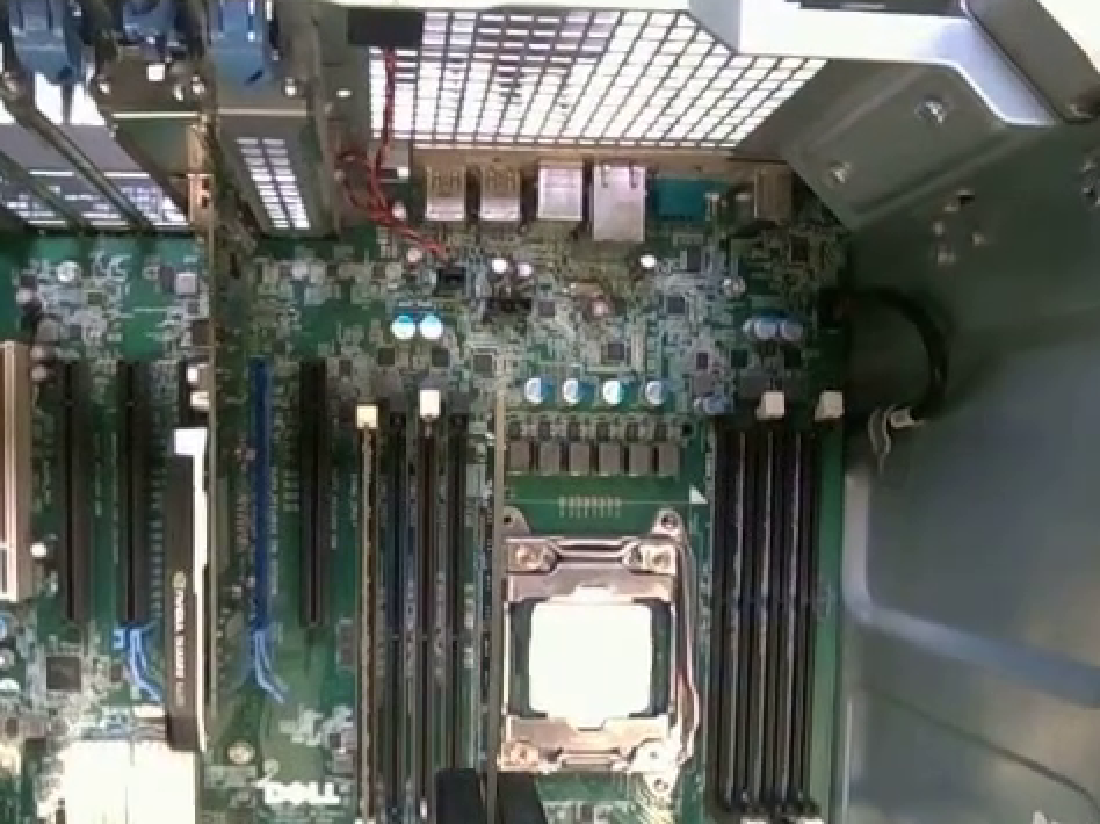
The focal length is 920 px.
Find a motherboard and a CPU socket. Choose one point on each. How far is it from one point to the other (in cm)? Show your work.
Motherboard: at (302, 525), depth ≈ 31.3 cm
CPU socket: at (599, 625), depth ≈ 31.5 cm
Gap across the image ≈ 10.8 cm
Depth gap = 31.5 − 31.3 = 0.2 cm
Distance = √(gap across the image² + depth gap²) = √(10.8² + 0.2²) = 10.8 cm
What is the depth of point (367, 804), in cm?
31.7
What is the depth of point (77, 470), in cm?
30.5
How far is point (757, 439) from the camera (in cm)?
31.7
